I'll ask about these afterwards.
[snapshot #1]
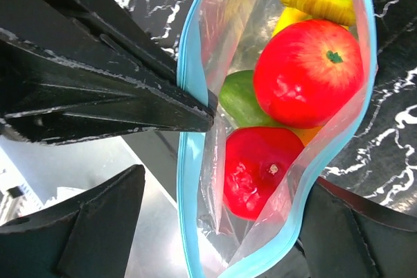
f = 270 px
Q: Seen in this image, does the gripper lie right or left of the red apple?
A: left
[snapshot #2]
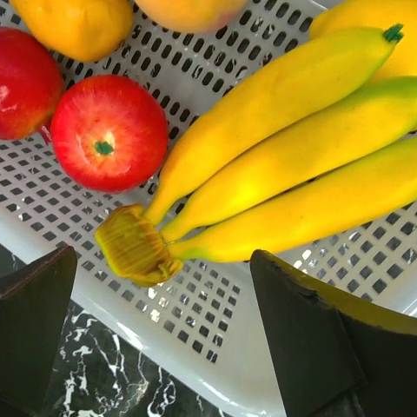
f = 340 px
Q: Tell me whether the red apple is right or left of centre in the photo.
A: left
